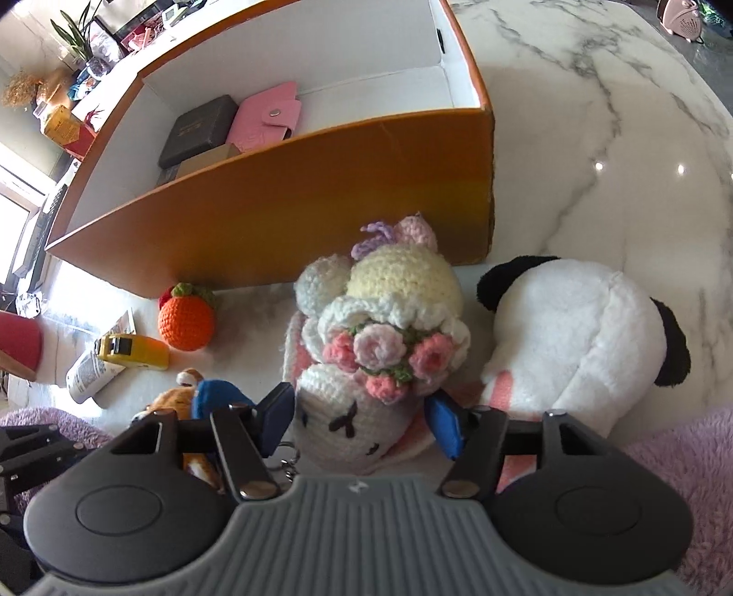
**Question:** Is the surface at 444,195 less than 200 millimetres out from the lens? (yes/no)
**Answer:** Yes

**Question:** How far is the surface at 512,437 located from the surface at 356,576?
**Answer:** ~60 millimetres

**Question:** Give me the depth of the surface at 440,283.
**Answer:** I'd estimate 116 millimetres.

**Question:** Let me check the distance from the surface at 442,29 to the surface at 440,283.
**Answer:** About 197 millimetres apart.

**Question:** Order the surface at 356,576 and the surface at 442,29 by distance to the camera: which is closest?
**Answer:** Closer: the surface at 356,576

